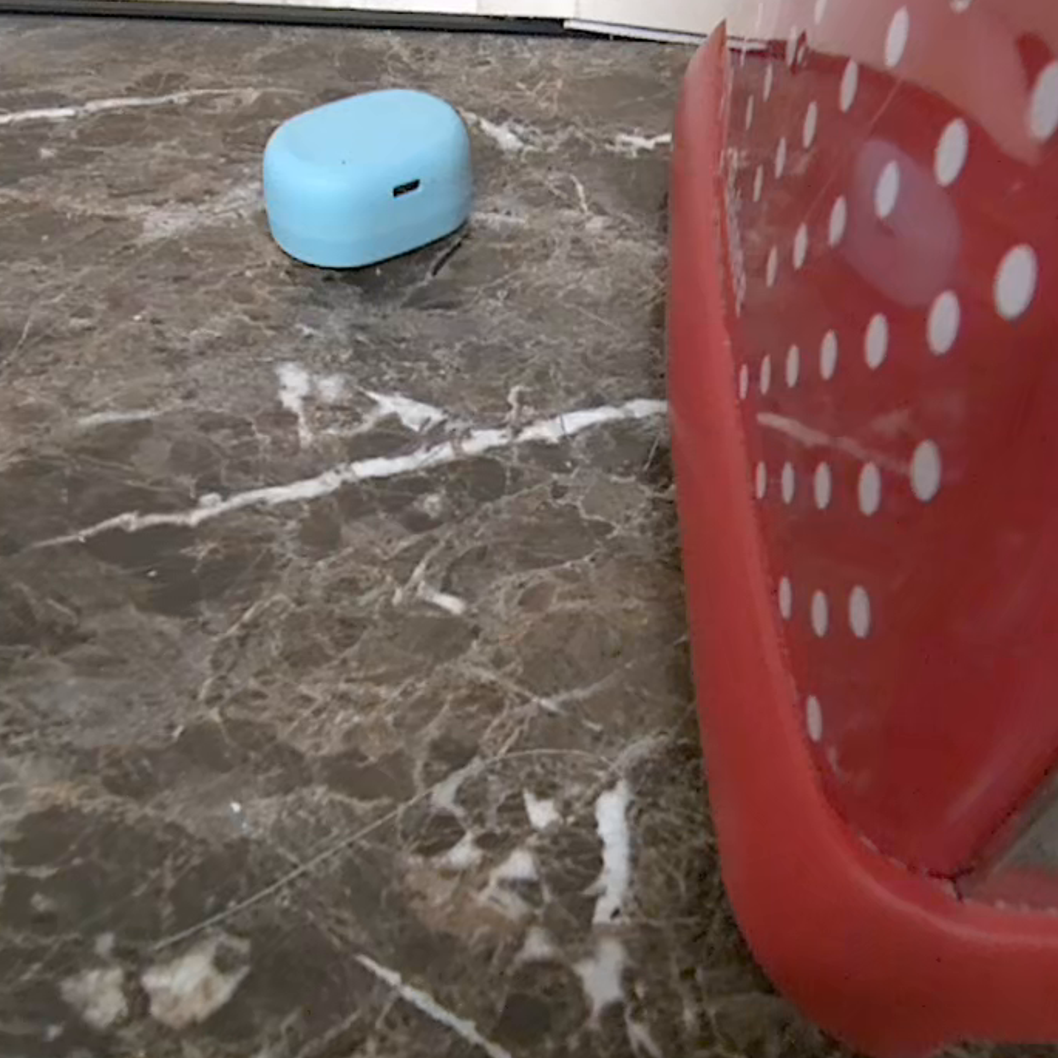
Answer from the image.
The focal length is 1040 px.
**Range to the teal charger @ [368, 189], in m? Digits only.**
0.269

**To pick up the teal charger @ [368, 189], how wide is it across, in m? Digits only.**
0.055

